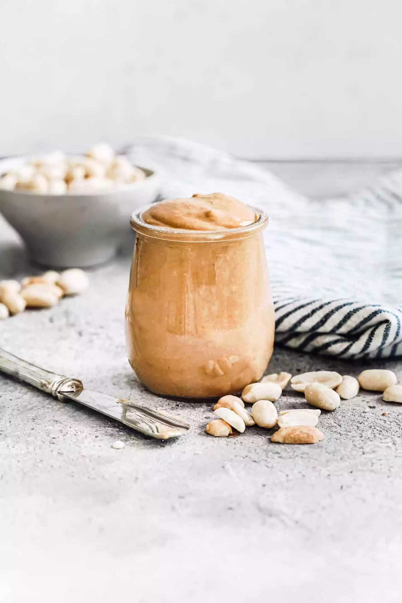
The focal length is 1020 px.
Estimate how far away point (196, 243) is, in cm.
43.2
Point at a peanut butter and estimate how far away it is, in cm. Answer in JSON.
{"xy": [200, 298], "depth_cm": 43.8}
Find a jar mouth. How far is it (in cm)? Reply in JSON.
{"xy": [197, 233], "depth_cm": 42.9}
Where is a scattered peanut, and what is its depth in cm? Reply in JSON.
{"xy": [298, 435], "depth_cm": 42.0}
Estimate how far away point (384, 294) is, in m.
0.552
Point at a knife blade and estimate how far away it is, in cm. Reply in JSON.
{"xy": [130, 414], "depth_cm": 43.0}
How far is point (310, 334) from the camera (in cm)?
50.6
